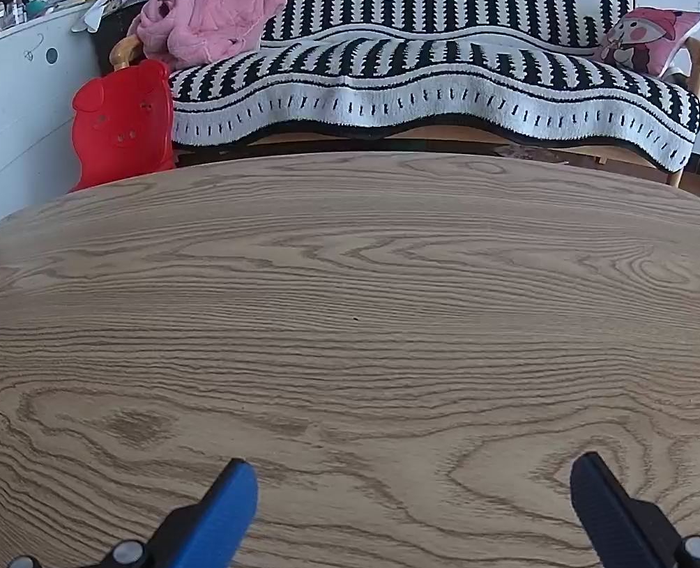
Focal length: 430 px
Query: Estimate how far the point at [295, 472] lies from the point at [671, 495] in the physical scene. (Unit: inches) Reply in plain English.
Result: My estimate is 7.9 inches.
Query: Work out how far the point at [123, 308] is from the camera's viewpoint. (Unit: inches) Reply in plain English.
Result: Looks like 12.6 inches.
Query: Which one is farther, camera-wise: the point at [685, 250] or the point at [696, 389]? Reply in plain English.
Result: The point at [685, 250] is the farther one.
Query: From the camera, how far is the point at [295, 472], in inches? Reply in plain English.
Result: It's roughly 7.8 inches from the lens.
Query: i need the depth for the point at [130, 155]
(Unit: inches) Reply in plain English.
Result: That's 40.4 inches.
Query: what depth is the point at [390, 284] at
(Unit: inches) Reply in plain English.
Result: Approximately 12.0 inches.
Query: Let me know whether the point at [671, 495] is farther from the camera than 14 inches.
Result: Nope
